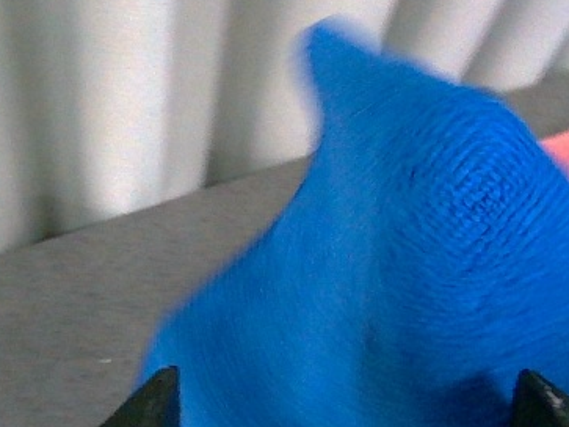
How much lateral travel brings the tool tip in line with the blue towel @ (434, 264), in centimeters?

Probably 1.7cm right.

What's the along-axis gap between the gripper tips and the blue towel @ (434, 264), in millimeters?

13mm.

